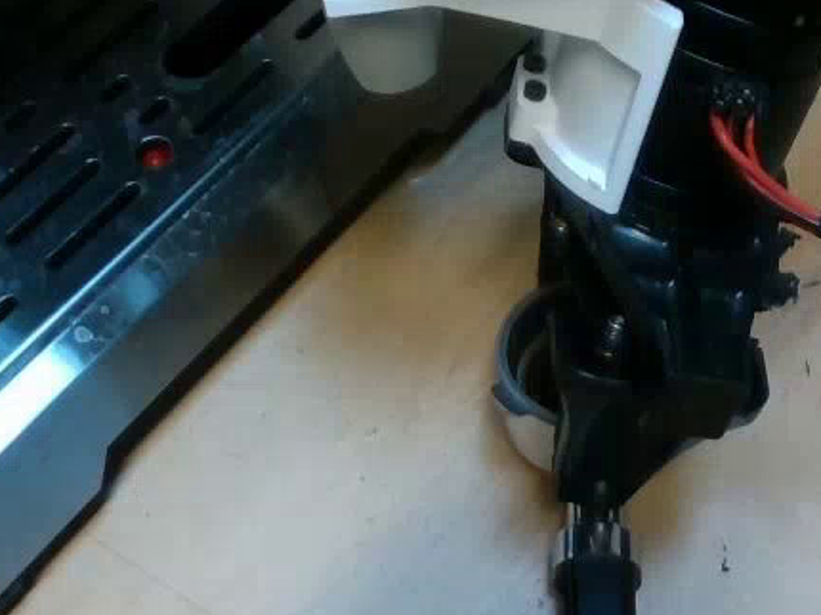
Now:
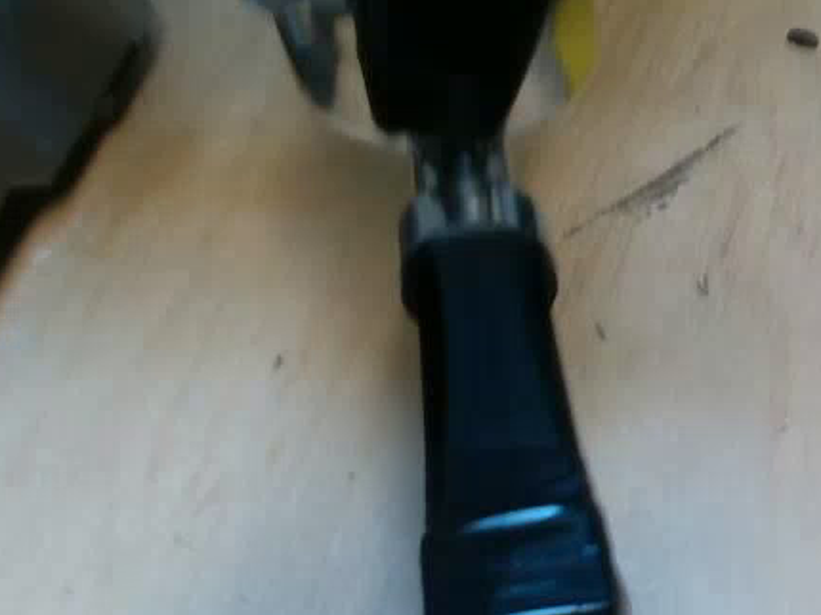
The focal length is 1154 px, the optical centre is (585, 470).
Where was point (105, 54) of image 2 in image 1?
[509, 48]
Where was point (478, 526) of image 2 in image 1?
moved
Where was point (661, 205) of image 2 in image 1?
out of view
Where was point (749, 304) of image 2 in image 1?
out of view
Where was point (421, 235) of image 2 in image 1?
moved
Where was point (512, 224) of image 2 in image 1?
moved
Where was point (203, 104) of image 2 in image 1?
hidden
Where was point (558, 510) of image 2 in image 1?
moved
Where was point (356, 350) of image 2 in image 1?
hidden
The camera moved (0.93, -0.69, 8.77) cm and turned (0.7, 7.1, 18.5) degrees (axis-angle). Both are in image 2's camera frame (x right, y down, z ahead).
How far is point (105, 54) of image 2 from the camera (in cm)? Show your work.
In image 1: (509, 48)
Lens distortion: small
With the camera's turn undone = (509, 48) rotated by (-0.7, -7.1, -18.5) degrees = (235, 124)
Disparity in x = 235 - 105 = 130 px
Pixels from centre = 235 - 585 = -350 px
Depth = (focal length * move right - pixels from centre * move ahead) / disparity = (1154 * 0.93 - (-350) * 8.77) / 130 = (1073.22 - (-3069.5)) / 130 = 4142.72 / 130 = 31.9 cm
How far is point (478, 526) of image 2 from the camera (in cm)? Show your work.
In image 1: it moved, so can't triangulate
Depth ~ 15.0 cm
